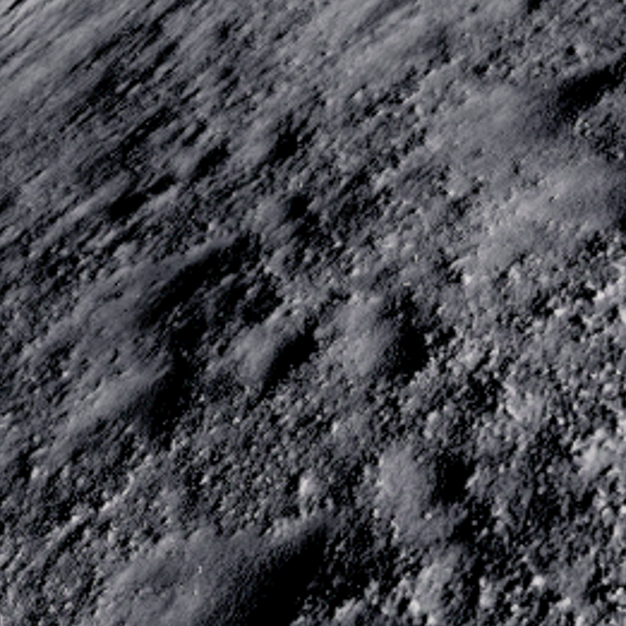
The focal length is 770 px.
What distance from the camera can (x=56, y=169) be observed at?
11.6m

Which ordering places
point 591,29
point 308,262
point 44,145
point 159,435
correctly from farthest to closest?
1. point 44,145
2. point 591,29
3. point 308,262
4. point 159,435

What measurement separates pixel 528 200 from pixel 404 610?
411cm

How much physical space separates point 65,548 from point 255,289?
124 inches

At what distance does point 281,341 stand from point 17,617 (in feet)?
10.7

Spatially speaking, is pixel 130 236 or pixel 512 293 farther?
pixel 130 236

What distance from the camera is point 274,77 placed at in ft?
36.7

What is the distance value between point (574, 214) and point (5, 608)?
564 centimetres

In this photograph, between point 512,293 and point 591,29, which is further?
point 591,29

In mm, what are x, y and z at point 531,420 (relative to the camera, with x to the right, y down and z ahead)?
(1448, 784, 5453)

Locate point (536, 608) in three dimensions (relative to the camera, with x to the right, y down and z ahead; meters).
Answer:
(1.27, 1.70, 4.36)

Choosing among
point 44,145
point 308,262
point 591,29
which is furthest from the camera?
point 44,145

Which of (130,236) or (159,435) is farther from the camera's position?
(130,236)

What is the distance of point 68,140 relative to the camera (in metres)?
12.3

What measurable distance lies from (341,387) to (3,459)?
3332mm

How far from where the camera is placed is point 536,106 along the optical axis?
854 centimetres

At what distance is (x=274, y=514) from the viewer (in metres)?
5.43

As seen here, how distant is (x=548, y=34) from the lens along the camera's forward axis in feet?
31.4

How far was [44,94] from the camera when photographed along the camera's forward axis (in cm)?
1421

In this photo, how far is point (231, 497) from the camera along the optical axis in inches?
224

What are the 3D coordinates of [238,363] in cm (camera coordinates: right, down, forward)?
(-69, 49, 691)

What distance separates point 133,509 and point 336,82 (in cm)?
644

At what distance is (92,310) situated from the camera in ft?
27.6
